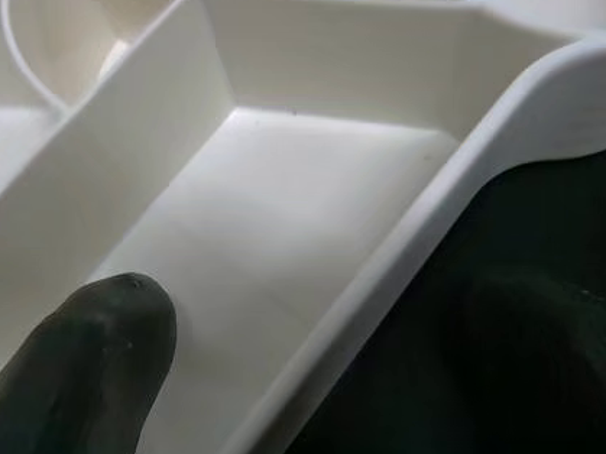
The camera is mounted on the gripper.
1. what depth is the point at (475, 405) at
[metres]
0.093 metres
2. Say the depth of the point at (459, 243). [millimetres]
105 millimetres
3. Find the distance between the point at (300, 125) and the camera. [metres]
0.124 metres
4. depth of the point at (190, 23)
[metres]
0.109 metres
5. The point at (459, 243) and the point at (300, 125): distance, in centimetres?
4.2 centimetres
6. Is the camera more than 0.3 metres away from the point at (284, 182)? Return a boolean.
False
